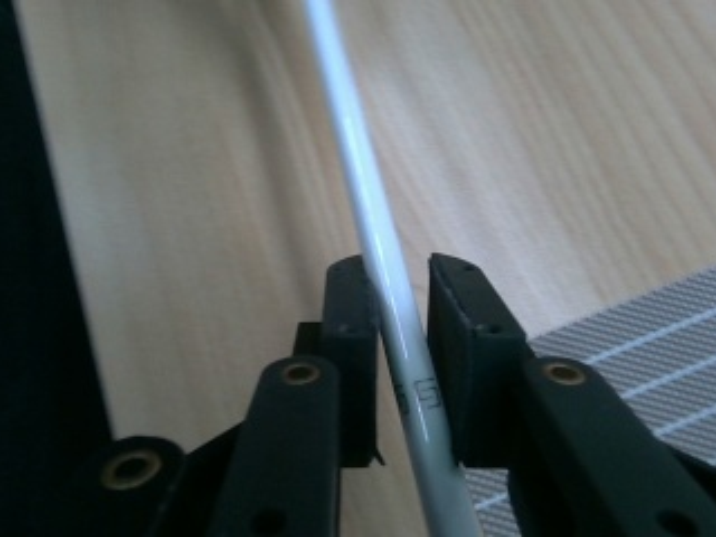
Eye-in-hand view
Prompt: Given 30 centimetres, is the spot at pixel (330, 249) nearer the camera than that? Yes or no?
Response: yes

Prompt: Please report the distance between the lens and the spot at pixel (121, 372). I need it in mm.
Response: 151 millimetres

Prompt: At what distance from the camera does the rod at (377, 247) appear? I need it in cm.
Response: 9.9 centimetres

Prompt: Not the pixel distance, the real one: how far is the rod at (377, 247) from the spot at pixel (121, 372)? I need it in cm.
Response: 10.1 centimetres

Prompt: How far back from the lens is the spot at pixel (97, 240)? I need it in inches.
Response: 6.4 inches

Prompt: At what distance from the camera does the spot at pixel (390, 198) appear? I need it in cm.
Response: 16.3 centimetres

